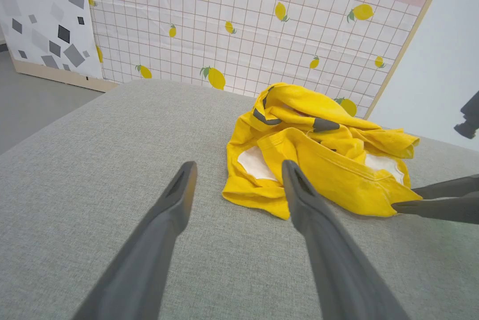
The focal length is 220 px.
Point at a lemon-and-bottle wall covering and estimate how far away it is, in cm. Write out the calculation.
Location: (234, 46)
Edges: (102, 58), (395, 58)
Span in the image = 395 - 102 = 293 px
Physical span ~ 122.3 cm
Depth = focal length * physical span / span in the image = 220 * 122.3 / 293 = 91.8 cm
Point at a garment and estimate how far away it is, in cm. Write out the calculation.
Location: (297, 128)
Edges: (232, 133), (411, 190)
Span in the image = sqrt((411 - 232)**2 + (190 - 133)**2) = 188 px
Physical span ~ 20.8 cm
Depth = focal length * physical span / span in the image = 220 * 20.8 / 188 = 24.3 cm
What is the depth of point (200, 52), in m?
0.895
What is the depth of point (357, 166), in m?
0.212
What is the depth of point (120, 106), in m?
0.350
